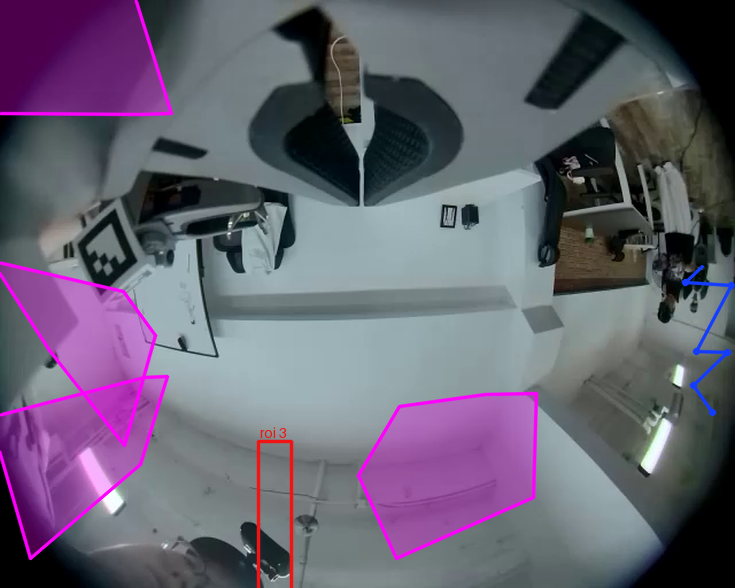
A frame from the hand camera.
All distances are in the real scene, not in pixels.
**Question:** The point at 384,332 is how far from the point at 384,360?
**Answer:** About 19.6 centimeters.

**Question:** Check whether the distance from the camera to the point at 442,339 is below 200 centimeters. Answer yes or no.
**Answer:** yes

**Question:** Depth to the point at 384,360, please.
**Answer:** It's 110.2 centimeters away.

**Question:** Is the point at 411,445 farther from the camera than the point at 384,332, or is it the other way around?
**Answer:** The point at 411,445, by depth.

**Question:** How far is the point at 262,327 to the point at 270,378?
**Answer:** Roughly 40.5 centimeters.

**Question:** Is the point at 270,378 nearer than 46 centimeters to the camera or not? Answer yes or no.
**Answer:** no

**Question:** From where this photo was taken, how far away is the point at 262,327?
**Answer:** Depth: 106.9 centimeters.

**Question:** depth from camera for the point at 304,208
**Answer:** I'd say 109.4 centimeters.

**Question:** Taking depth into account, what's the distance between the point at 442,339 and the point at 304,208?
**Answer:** Just about 130.0 centimeters.

